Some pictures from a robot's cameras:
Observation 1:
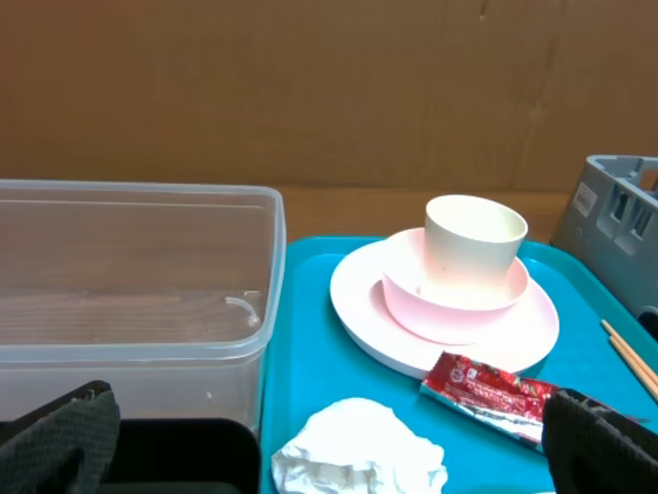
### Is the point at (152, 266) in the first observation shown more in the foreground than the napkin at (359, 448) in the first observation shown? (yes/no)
No

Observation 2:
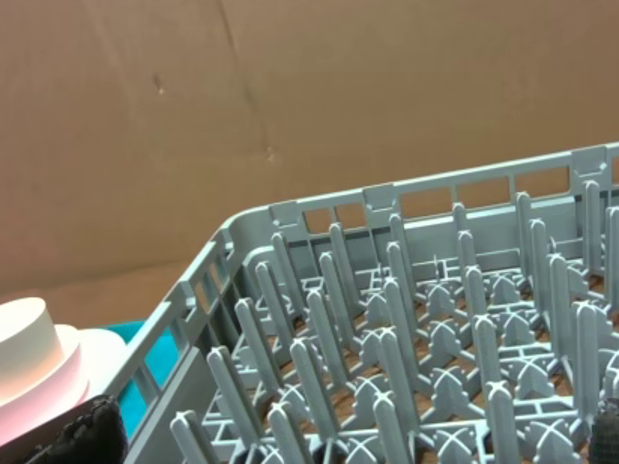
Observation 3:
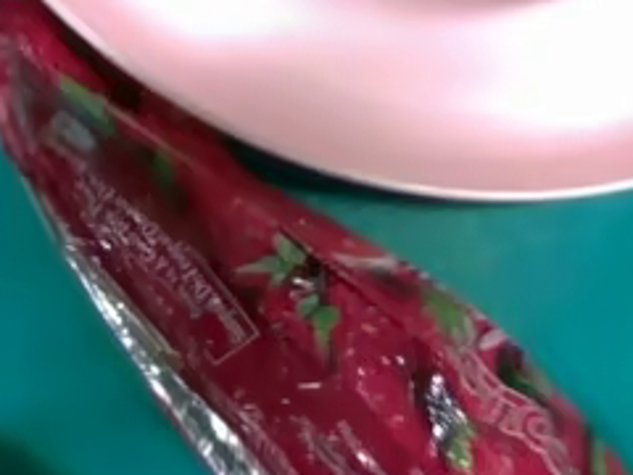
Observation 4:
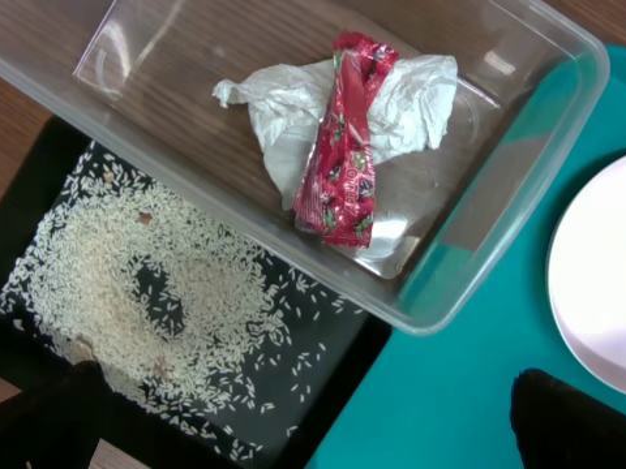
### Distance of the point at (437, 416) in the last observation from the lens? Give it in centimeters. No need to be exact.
The distance from the camera to the point at (437, 416) in the last observation is 32 cm.

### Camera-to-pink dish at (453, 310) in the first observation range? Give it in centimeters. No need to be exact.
From where the picture was taken, the pink dish at (453, 310) in the first observation is about 32 cm away.

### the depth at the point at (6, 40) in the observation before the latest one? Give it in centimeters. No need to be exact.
From where the picture was taken, the point at (6, 40) in the observation before the latest one is about 12 cm away.

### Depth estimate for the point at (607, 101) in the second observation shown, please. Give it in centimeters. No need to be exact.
Seen from the camera, the point at (607, 101) in the second observation shown lies at a depth of 51 cm.

